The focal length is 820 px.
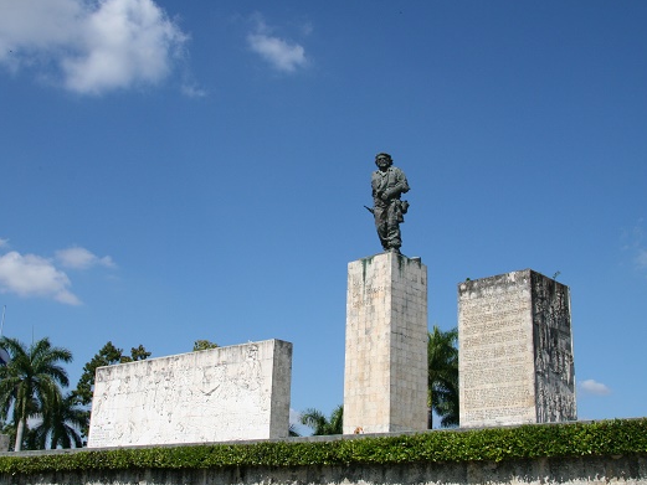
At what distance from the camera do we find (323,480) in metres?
13.6

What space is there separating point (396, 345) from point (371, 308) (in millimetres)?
937

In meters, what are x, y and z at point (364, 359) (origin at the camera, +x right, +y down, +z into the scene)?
(0.81, 2.32, 16.24)

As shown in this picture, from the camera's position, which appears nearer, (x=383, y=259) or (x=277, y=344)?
(x=383, y=259)

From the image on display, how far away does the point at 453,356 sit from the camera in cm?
3041

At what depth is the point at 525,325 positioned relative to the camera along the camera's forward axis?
1623 centimetres

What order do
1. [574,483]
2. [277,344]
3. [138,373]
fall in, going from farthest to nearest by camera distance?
1. [138,373]
2. [277,344]
3. [574,483]

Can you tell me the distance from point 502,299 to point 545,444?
240 inches

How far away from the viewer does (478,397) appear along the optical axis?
16.7 m

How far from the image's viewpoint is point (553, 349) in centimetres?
1653

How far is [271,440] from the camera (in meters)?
14.7

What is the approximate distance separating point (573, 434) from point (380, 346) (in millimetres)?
5657

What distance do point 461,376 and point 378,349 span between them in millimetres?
2167

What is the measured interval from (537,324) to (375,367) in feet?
11.0

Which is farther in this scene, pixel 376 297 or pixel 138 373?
pixel 138 373

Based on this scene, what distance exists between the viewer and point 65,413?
120ft

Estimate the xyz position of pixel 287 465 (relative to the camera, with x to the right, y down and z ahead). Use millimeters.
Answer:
(-621, 3861, 14143)

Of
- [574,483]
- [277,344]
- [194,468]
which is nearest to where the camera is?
[574,483]

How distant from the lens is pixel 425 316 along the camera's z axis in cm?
1687

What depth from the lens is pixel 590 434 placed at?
34.9 feet

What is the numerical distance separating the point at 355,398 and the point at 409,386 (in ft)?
3.57

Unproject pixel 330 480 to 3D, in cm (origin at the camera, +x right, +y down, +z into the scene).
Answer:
(12, 394, 1353)

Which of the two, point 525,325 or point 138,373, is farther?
point 138,373
